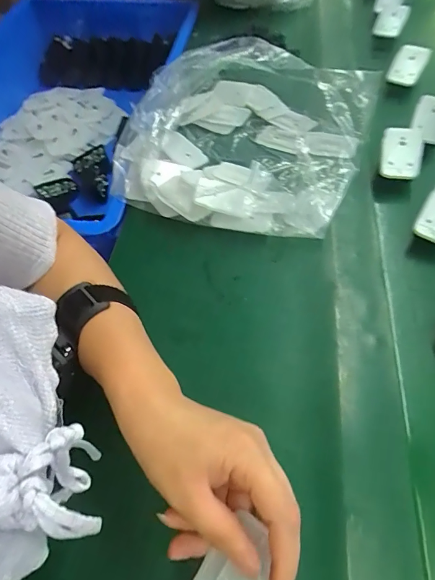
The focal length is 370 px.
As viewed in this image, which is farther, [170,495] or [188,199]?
[188,199]

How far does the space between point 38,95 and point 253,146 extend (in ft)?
1.705

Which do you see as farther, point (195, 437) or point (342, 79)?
point (342, 79)

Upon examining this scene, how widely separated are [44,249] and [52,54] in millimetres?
685

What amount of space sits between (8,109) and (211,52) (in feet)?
1.797

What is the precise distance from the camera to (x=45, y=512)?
16.6 centimetres

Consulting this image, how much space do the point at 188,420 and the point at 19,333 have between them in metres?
0.107

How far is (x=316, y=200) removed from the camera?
0.388 meters

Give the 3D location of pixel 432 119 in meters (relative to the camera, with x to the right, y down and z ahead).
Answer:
(0.256, -0.203, 0.441)

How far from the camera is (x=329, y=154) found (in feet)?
1.484

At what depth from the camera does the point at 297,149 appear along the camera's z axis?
0.465 m

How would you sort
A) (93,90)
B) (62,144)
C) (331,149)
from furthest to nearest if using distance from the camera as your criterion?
(93,90) → (62,144) → (331,149)

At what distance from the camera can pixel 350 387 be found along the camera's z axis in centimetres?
32.0

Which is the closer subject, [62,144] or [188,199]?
[188,199]

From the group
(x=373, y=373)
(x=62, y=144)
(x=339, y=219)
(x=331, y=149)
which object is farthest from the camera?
(x=62, y=144)

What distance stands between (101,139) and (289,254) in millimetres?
475

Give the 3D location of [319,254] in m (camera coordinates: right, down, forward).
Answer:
(0.106, -0.037, 0.387)

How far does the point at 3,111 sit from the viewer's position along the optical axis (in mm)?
768

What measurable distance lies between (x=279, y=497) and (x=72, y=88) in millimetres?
821

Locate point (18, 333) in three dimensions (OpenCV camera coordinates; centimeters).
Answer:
(-10.8, 2.4, 20.2)

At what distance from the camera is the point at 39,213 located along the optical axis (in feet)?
0.983

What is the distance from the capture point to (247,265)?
1.358 ft

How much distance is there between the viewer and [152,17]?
68.2 cm
